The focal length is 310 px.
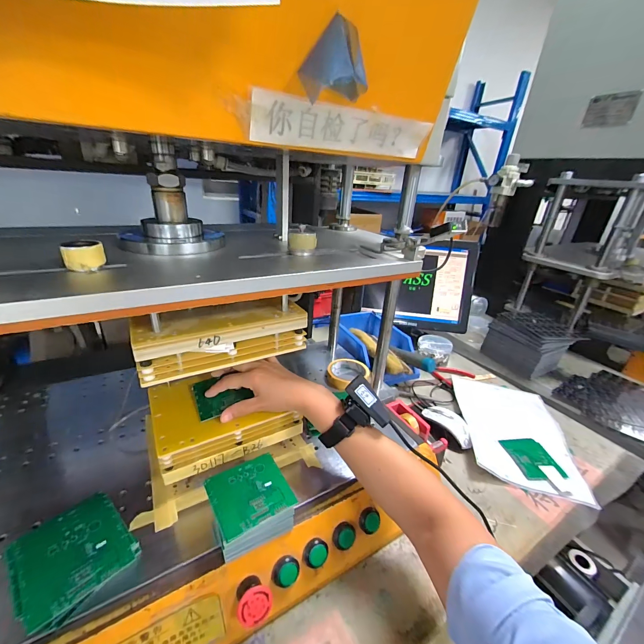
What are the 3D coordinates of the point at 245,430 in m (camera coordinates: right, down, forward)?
(-0.106, 0.151, 0.426)

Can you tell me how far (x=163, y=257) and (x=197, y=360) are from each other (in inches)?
6.05

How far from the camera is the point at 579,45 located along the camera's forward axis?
885 millimetres

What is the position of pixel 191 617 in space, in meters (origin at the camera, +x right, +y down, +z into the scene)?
(-0.136, 0.308, 0.320)

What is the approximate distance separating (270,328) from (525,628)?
34.4 centimetres

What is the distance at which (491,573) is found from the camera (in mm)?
275

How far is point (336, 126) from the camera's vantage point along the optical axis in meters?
0.307

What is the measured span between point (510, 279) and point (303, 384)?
0.997 m

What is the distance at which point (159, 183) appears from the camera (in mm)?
382

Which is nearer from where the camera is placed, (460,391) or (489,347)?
(460,391)

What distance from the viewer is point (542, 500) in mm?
526

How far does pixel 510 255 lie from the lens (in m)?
1.083

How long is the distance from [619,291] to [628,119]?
50.8 centimetres

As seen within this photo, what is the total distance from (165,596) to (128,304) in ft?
0.982

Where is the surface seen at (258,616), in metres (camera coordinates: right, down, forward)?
(-0.067, 0.311, 0.324)

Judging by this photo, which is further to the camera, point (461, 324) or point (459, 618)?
point (461, 324)

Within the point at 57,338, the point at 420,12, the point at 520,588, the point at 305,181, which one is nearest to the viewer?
the point at 520,588

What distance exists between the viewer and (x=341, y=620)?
0.365 m

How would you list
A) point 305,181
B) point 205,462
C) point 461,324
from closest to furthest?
point 205,462, point 305,181, point 461,324

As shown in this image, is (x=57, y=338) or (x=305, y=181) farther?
(x=57, y=338)

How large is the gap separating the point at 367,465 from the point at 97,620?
0.304 metres

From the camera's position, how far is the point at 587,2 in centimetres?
85.9

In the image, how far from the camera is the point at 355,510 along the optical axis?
0.429 metres
